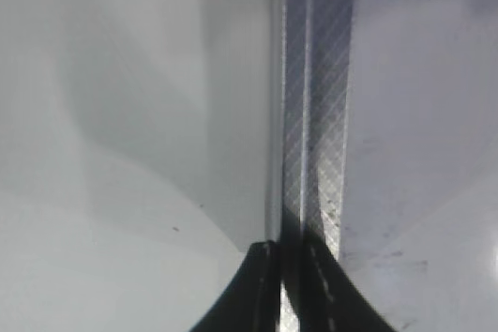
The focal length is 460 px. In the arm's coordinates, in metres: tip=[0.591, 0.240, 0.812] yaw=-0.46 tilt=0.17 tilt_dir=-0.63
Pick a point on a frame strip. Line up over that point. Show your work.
Frame strip: at (309, 86)
Spot straight below the gripper: (283, 263)
Gap right in the picture ≈ 0.006 m
Gap up in the picture ≈ 0.052 m
Picture right, in the arm's axes = (cos(yaw), sin(yaw)) = (cos(-0.46), sin(-0.46)) = (0.896, -0.444)
Picture up, in the arm's axes = (-sin(yaw), cos(yaw)) = (0.444, 0.896)
Move = gap right * picture right + gap up * picture up = 0.006 * (0.896, -0.444) + 0.052 * (0.444, 0.896) = (0.028, 0.044) m
New position = tip + move = (0.591, 0.240) + (0.028, 0.044) = (0.619, 0.284) m
Length of the move = sqrt(0.028^2 + 0.044^2) = 0.052 m
Already lined up (within 0.02 m)? 0.052 >= 0.02, so no
